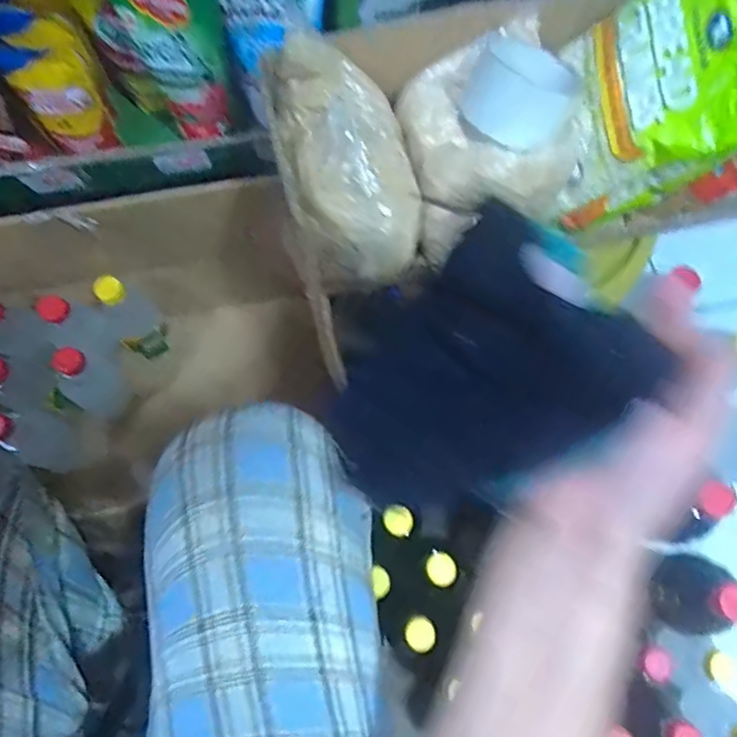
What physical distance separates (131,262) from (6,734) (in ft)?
1.69

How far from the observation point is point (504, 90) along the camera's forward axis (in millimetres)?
447

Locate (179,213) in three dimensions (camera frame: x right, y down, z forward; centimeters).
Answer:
(-21.8, -17.8, 68.8)

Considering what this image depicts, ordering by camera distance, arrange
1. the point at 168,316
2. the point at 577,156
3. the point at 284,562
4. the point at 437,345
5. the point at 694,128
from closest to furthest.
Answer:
the point at 284,562, the point at 437,345, the point at 694,128, the point at 577,156, the point at 168,316

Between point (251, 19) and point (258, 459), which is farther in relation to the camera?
point (251, 19)

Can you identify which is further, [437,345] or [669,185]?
[669,185]

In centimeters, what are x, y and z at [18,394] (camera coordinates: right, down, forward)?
(-40.3, 3.0, 69.0)

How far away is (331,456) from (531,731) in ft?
0.53

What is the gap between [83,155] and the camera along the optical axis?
0.56 metres

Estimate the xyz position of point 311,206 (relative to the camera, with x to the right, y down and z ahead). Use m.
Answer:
(-0.041, -0.118, 0.433)

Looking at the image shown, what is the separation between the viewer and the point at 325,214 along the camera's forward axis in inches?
17.01

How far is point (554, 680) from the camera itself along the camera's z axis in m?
0.25

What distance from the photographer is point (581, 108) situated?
0.45 m

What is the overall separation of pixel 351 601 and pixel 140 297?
57.0cm

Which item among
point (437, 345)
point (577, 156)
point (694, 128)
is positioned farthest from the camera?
point (577, 156)

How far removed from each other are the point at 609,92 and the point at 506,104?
7.7 cm

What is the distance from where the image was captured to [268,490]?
0.30 meters

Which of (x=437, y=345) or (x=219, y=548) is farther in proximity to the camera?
(x=437, y=345)

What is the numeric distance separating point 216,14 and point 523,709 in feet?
1.67

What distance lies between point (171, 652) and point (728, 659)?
2.529 ft

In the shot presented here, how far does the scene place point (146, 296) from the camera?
76.7 cm

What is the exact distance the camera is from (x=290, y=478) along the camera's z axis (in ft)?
1.02

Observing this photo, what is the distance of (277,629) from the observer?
29.1 cm
